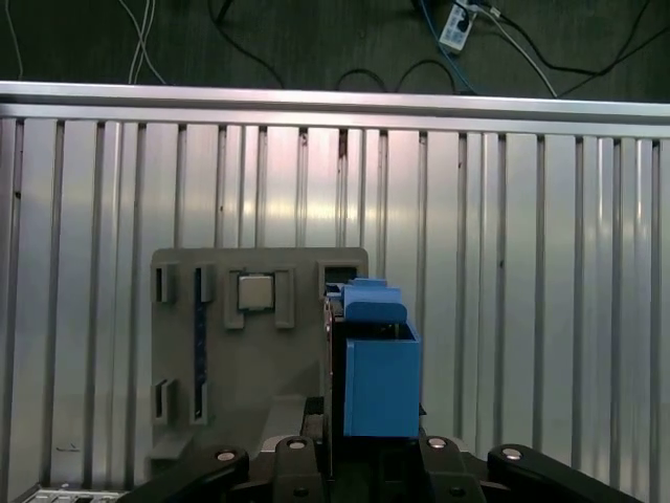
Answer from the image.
Q1. Looking at this photo, is the disk or the small square silver chip farther from where the picture was taken?
[a] the small square silver chip
[b] the disk
A1. a

Q2. need width of the small square silver chip
[a] 2.4 inches
[b] 1.2 inches
A2. b

